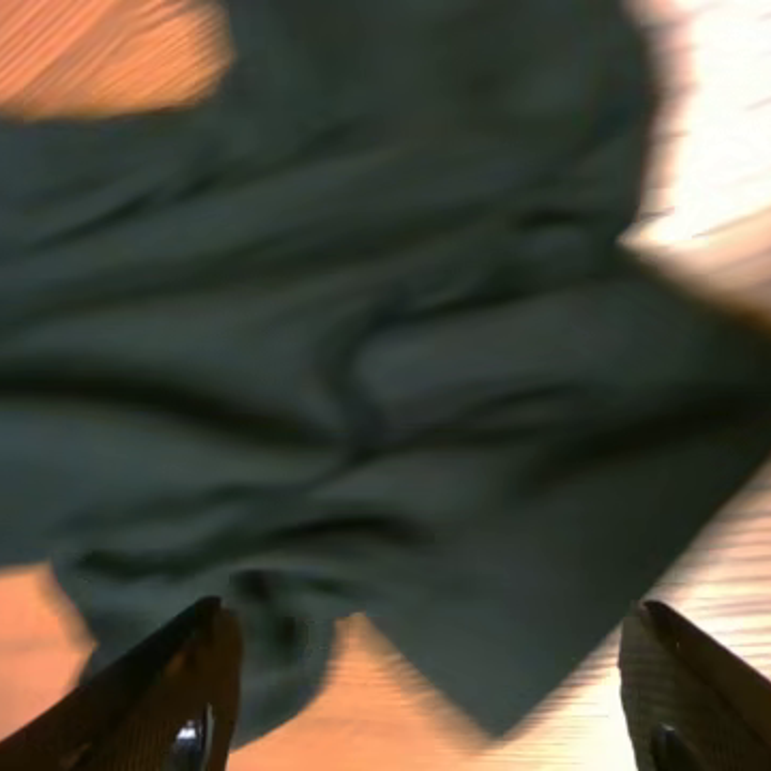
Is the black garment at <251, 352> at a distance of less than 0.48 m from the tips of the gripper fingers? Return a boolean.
True
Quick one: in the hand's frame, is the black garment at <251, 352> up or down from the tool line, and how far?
0.041 m down
